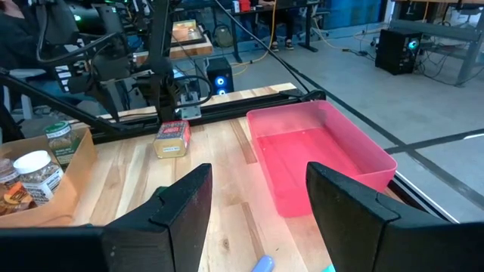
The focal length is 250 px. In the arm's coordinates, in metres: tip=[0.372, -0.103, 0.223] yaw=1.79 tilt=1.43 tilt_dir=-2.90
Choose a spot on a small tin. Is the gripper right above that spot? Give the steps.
Small tin: pixel (173, 138)
Where the gripper would land: below the picture
Gap right in the picture: about -0.182 m
Gap up in the picture: about 0.371 m
Picture right, in the arm's axes = (cos(yaw), sin(yaw)) = (cos(1.79), sin(1.79)) = (-0.217, 0.976)
Picture up, in the arm's axes = (-sin(yaw), cos(yaw)) = (-0.976, -0.217)
Move = gap right * picture right + gap up * picture up = -0.182 * (-0.217, 0.976) + 0.371 * (-0.976, -0.217) = (-0.323, -0.258) m
Target = tip + move = (0.372, -0.103) + (-0.323, -0.258) = (0.049, -0.361) m
Distance to move = sqrt((-0.323)^2 + (-0.258)^2) = 0.413 m
Lined up (within 0.02 m)? 0.413 >= 0.02, so no
